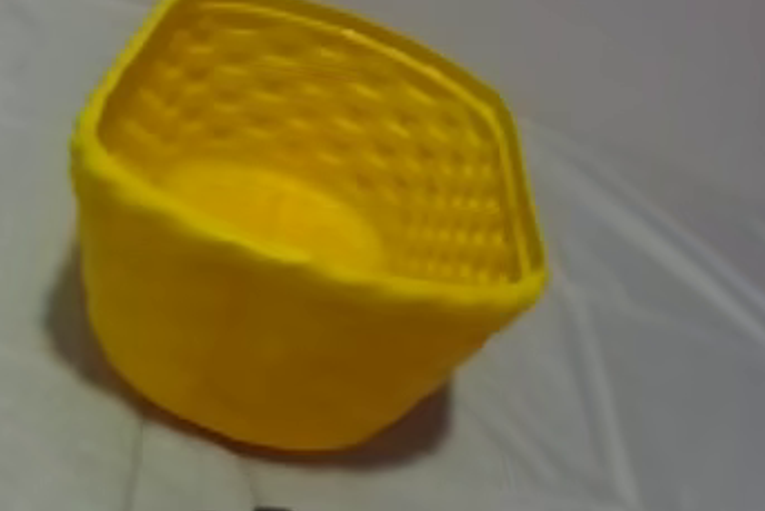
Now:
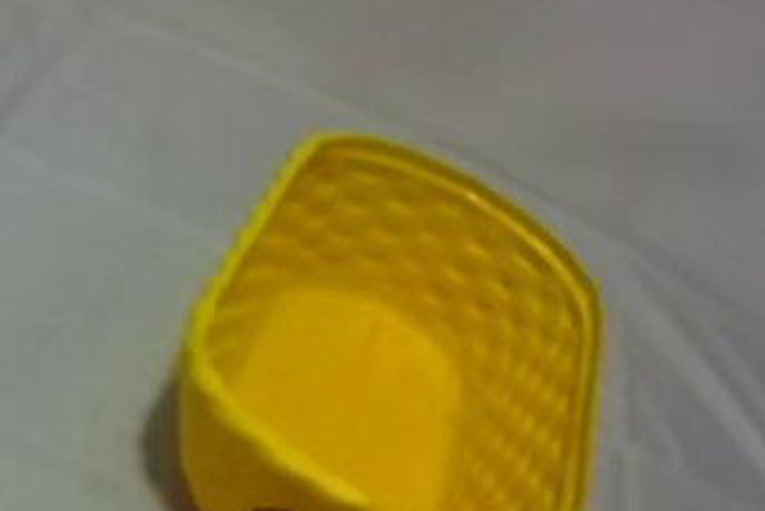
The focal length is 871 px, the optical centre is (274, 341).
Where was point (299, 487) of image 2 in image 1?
[224, 254]
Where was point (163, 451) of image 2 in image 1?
[70, 321]
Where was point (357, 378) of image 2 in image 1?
[267, 239]
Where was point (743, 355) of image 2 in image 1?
[658, 203]
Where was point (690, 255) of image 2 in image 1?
[581, 118]
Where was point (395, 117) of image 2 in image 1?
hidden
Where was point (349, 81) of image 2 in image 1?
hidden
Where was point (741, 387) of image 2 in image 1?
[664, 229]
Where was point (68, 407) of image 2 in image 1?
out of view
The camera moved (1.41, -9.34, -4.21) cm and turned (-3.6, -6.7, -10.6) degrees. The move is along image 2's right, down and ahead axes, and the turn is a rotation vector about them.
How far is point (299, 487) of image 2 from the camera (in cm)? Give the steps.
Same point in image 1: (224, 254)
Lens distortion: small
Without the rotation = (224, 254) rotated by (3.6, 6.7, 10.6) degrees = (348, 200)
Shift in y = 200 - 487 = -287 px
Pixels from centre = 200 - 341 = -141 px
Depth = (focal length × move down - pixels from centre × move ahead) / shift = (871 × (-9.34) - (-141) × (-4.21)) / (-287) = (-8135.14 - 593.61) / (-287) = -8728.75 / (-287) = 30.4 cm
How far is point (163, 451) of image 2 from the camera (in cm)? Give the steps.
Same point in image 1: (70, 321)
Lens distortion: small
Without the rotation = (70, 321) rotated by (3.6, 6.7, 10.6) degrees = (186, 240)
Shift in y = 240 - 451 = -211 px
Pixels from centre = 240 - 341 = -101 px
Depth = (focal length × move down - pixels from centre × move ahead) / shift = (871 × (-9.34) - (-101) × (-4.21)) / (-211) = (-8135.14 - 425.21) / (-211) = -8560.35 / (-211) = 40.6 cm
